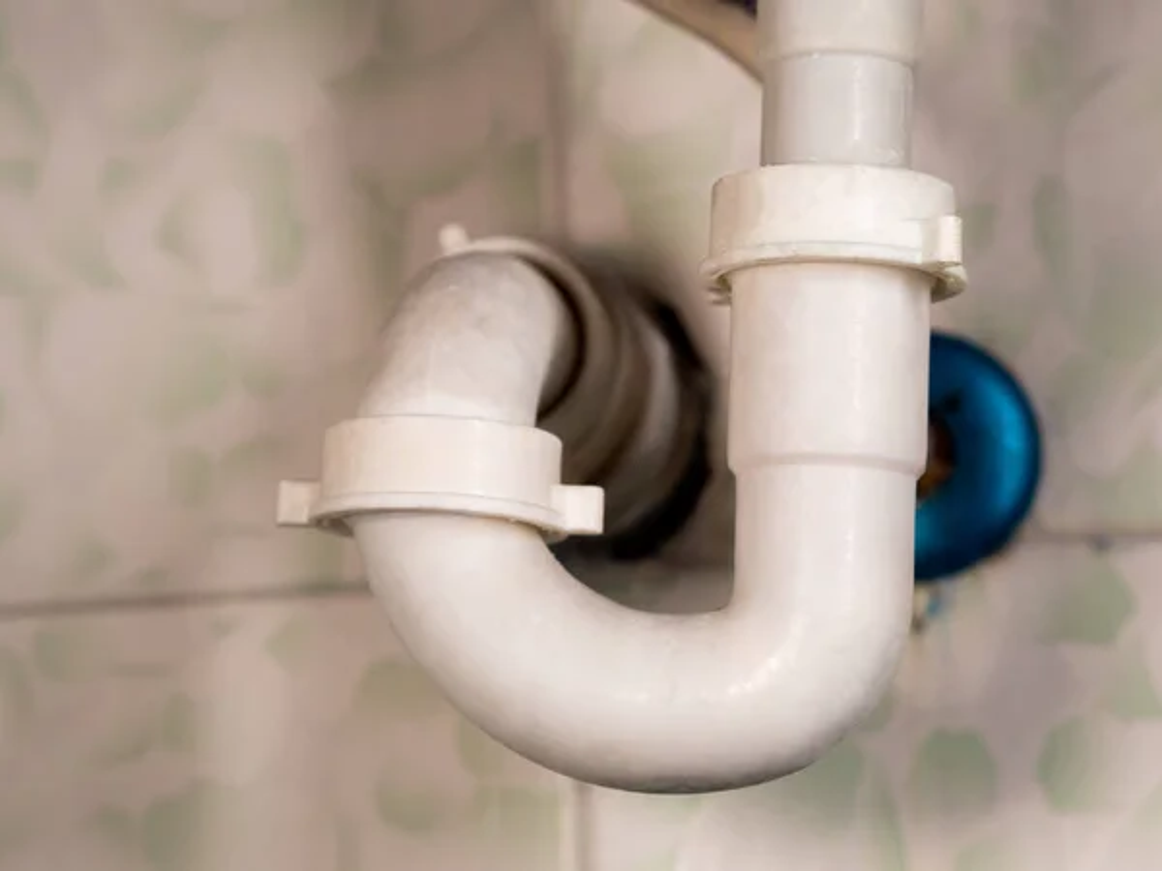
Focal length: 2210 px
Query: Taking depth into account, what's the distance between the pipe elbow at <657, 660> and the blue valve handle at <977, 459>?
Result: Approximately 114 mm.
